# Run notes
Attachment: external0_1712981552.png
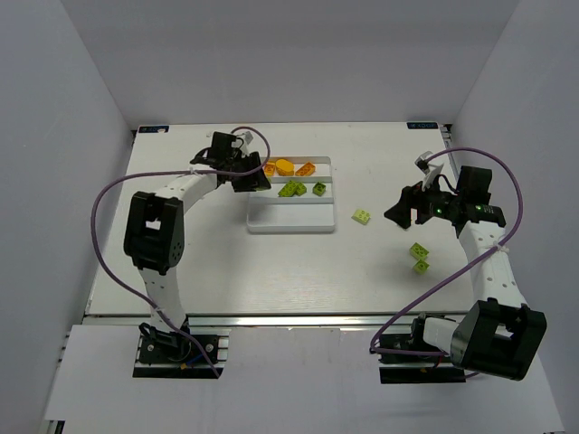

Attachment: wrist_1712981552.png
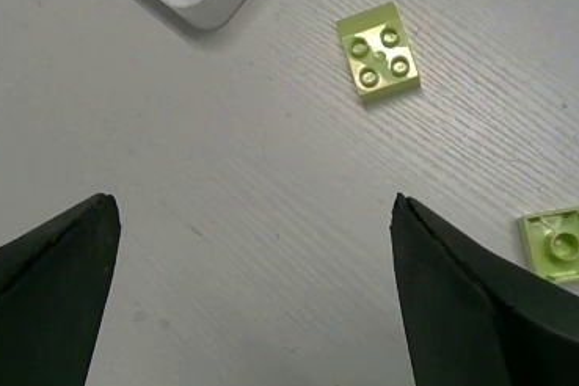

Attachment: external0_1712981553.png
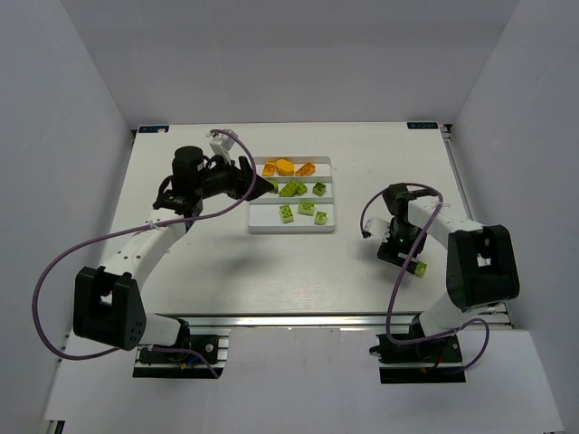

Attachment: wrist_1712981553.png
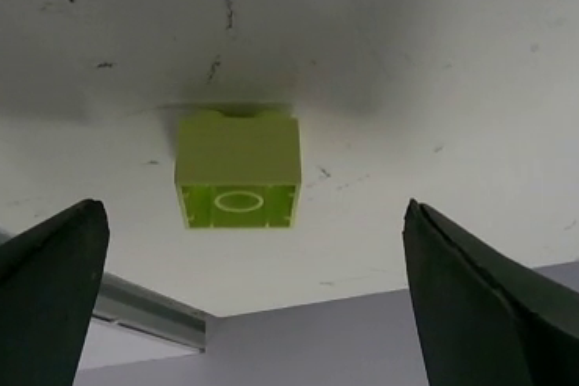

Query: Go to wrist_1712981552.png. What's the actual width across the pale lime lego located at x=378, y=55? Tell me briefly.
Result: Approximately 0.031 m.
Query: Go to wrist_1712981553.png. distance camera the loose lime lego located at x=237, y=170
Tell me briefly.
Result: Somewhere near 0.155 m.
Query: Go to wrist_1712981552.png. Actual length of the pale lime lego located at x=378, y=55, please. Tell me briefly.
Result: Somewhere around 0.046 m.
